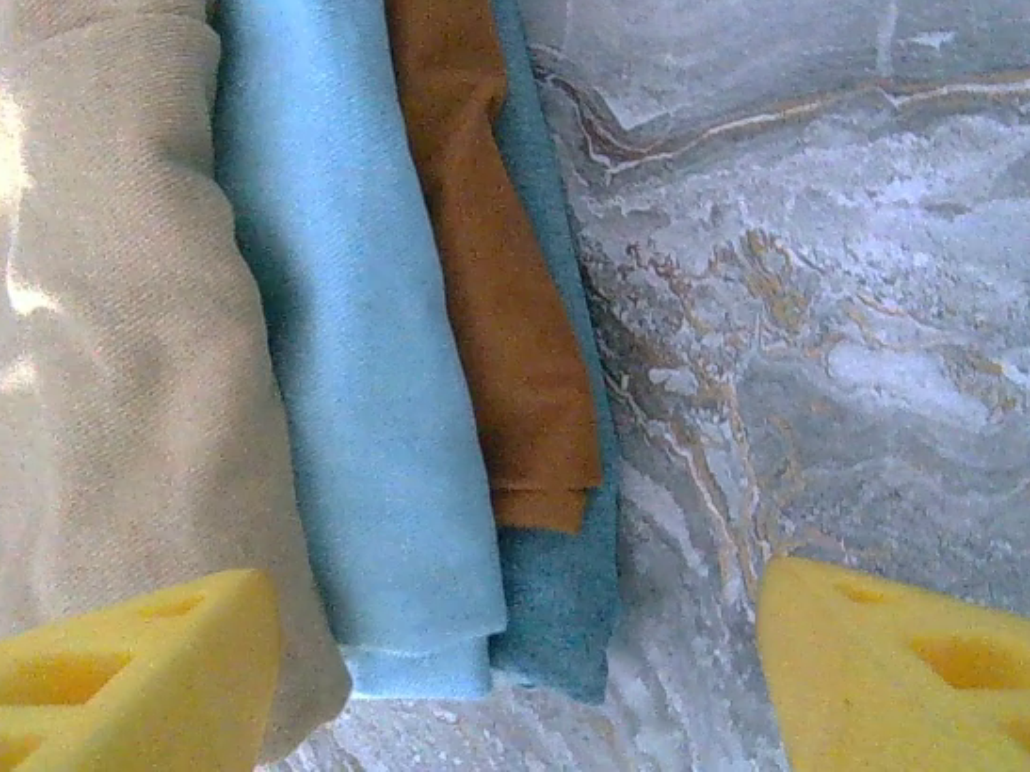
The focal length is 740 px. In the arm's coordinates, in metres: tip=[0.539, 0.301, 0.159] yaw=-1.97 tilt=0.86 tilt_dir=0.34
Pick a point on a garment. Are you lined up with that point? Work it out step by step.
Garment: at (98, 437)
Spot straight below the gripper: (824, 507)
Offset right in the image ~ -0.110 m
Offset up in the image ~ 0.022 m
Image right, in the arm's axes = (cos(yaw), sin(yaw)) = (cos(-1.97), sin(-1.97)) = (-0.389, -0.921)
Image up, in the arm's axes = (-sin(yaw), cos(yaw)) = (0.921, -0.389)
Move = offset right * image right + offset up * image up = -0.110 * (-0.389, -0.921) + 0.022 * (0.921, -0.389) = (0.063, 0.093) m
Target = tip + move = (0.539, 0.301) + (0.063, 0.093) = (0.602, 0.394) m
Distance to move = sqrt(0.063**2 + 0.093**2) = 0.112 m
Lined up (within 0.02 m)? 0.112 >= 0.02, so no
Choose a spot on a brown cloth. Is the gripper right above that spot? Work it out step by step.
Brown cloth: at (530, 385)
Spot straight below the gripper: (824, 507)
Offset right in the image ~ -0.065 m
Offset up in the image ~ 0.036 m
Image right, in the arm's axes = (cos(yaw), sin(yaw)) = (cos(-1.97), sin(-1.97)) = (-0.389, -0.921)
Image up, in the arm's axes = (-sin(yaw), cos(yaw)) = (0.921, -0.389)
Move = offset right * image right + offset up * image up = -0.065 * (-0.389, -0.921) + 0.036 * (0.921, -0.389) = (0.058, 0.046) m
Target = tip + move = (0.539, 0.301) + (0.058, 0.046) = (0.597, 0.347) m
Distance to move = sqrt(0.058**2 + 0.046**2) = 0.074 m
Lined up (within 0.02 m)? 0.074 >= 0.02, so no
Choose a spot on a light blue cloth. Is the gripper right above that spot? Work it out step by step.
Light blue cloth: at (315, 170)
Spot straight below the gripper: (824, 507)
Offset right in the image ~ -0.082 m
Offset up in the image ~ 0.086 m
Image right, in the arm's axes = (cos(yaw), sin(yaw)) = (cos(-1.97), sin(-1.97)) = (-0.389, -0.921)
Image up, in the arm's axes = (-sin(yaw), cos(yaw)) = (0.921, -0.389)
Move = offset right * image right + offset up * image up = -0.082 * (-0.389, -0.921) + 0.086 * (0.921, -0.389) = (0.111, 0.042) m
Target = tip + move = (0.539, 0.301) + (0.111, 0.042) = (0.650, 0.343) m
Distance to move = sqrt(0.111**2 + 0.042**2) = 0.119 m
Lined up (within 0.02 m)? 0.119 >= 0.02, so no
